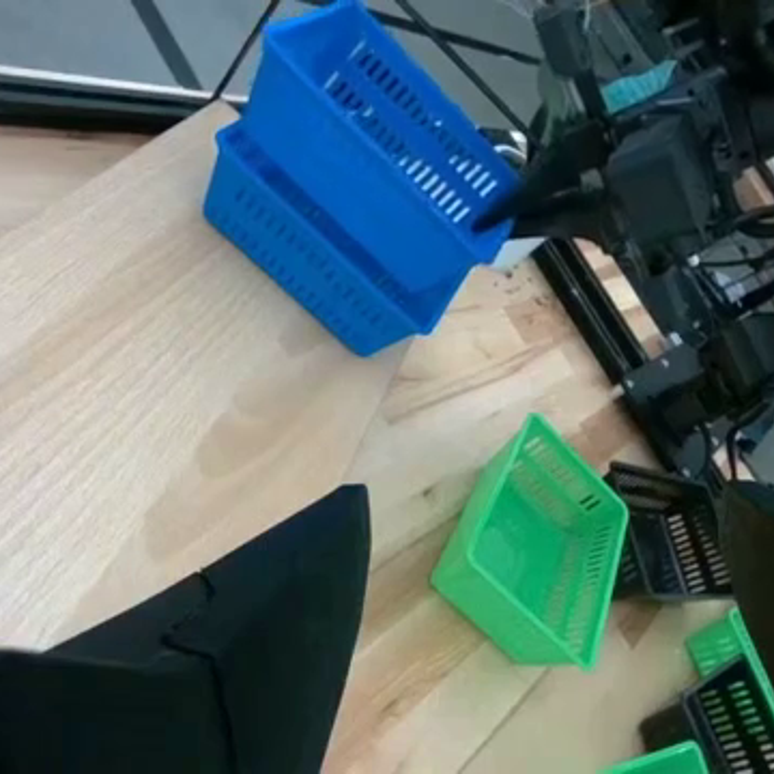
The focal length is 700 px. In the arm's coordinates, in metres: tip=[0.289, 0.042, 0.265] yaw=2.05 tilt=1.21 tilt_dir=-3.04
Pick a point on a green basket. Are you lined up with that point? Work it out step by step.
Green basket: at (525, 570)
Where the gripper would land if it went straight down: (44, 765)
Error right in the image ≈ 0.280 m
Error up in the image ≈ 0.178 m
Image right, in the arm's axes = (cos(yaw), sin(yaw)) = (cos(2.05), sin(2.05)) = (-0.461, 0.887)
Image up, in the arm's axes = (-sin(yaw), cos(yaw)) = (-0.887, -0.461)
Move = error right × image right + error up × image up = 0.280 × (-0.461, 0.887) + 0.178 × (-0.887, -0.461) = (-0.287, 0.166) m
Goal = tip + move = (0.289, 0.042) + (-0.287, 0.166) = (0.002, 0.208) m
Length of the move = √((-0.287)² + 0.166²) = 0.332 m
Lined up (within 0.02 m)? 0.332 ≥ 0.02, so no
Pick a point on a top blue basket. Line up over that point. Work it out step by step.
Top blue basket: at (405, 205)
Where the gripper would land if it went straight down: (44, 765)
Error right in the image ≈ 0.046 m
Error up in the image ≈ 0.259 m
Image right, in the arm's axes = (cos(yaw), sin(yaw)) = (cos(2.05), sin(2.05)) = (-0.461, 0.887)
Image up, in the arm's axes = (-sin(yaw), cos(yaw)) = (-0.887, -0.461)
Move = error right × image right + error up × image up = 0.046 × (-0.461, 0.887) + 0.259 × (-0.887, -0.461) = (-0.251, -0.079) m
Goal = tip + move = (0.289, 0.042) + (-0.251, -0.079) = (0.038, -0.037) m
Length of the move = √((-0.251)² + (-0.079)²) = 0.263 m
Lined up already (within 0.02 m)? 0.263 ≥ 0.02, so no
